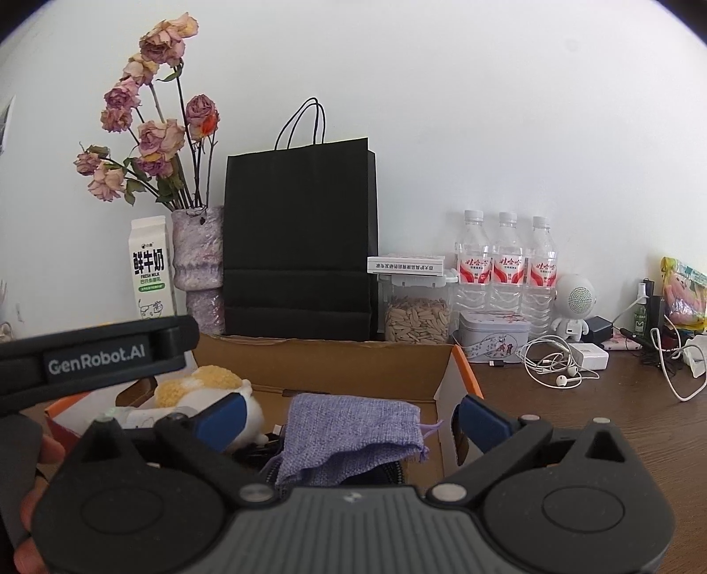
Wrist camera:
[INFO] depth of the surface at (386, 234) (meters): 0.57
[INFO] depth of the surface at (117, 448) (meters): 0.06
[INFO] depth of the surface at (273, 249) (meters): 0.50
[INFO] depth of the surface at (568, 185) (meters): 0.48
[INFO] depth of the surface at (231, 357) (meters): 0.38
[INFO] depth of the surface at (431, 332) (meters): 0.48
